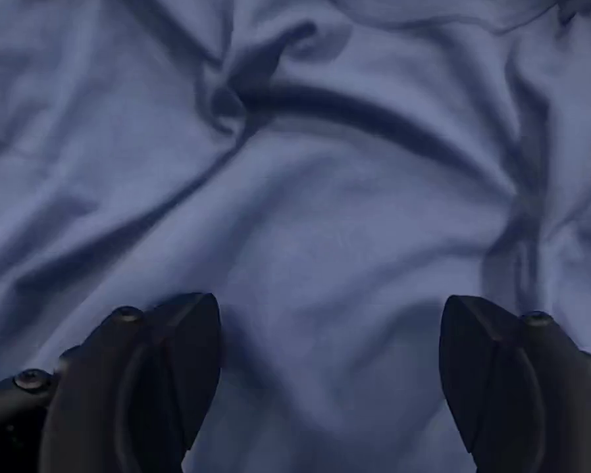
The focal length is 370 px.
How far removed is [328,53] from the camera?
151mm

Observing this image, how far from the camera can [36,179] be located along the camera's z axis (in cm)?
14.5

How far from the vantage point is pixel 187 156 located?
5.93 inches

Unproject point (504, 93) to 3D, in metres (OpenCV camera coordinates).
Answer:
(0.099, -0.064, 0.148)

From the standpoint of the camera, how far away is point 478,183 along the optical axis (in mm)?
150

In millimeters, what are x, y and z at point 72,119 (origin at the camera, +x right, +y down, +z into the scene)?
(-106, -48, 151)

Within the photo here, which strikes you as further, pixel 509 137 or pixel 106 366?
pixel 509 137

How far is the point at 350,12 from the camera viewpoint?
155 millimetres

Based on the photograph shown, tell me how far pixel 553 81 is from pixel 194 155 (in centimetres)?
17.7

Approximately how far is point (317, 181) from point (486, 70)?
0.097 meters

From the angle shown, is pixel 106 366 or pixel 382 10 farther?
pixel 382 10

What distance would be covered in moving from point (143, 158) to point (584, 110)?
21.7 cm

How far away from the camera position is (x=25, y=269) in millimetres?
141

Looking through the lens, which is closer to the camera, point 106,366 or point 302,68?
point 106,366

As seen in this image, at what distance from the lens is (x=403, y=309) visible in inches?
5.77

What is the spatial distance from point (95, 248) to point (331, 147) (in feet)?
0.358

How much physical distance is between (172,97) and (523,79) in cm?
17.1

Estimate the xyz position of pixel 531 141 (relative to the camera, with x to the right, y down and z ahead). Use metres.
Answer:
(0.111, -0.040, 0.148)

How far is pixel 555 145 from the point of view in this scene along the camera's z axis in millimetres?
141

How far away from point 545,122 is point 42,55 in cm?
25.9

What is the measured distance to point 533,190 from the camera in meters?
0.147
